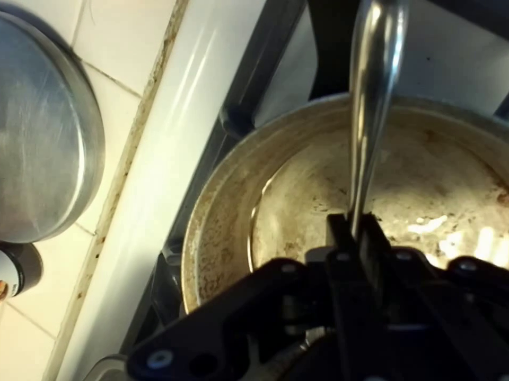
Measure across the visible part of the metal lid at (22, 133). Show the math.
Actual size ≈ 15.2 cm
Opposite edges: (22, 20), (22, 242)
Size in pixels = 242 - 20 = 222 px
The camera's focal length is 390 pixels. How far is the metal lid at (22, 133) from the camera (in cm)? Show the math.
Distance from the camera = focal length × actual size / size in pixels = 390 × 15.2 / 222 = 26.7 cm
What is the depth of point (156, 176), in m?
0.27
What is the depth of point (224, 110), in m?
0.23
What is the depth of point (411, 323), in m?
0.10
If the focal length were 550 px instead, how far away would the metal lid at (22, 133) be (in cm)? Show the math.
Distance from the camera = focal length × actual size / size in pixels = 550 × 15.2 / 222 = 37.7 cm
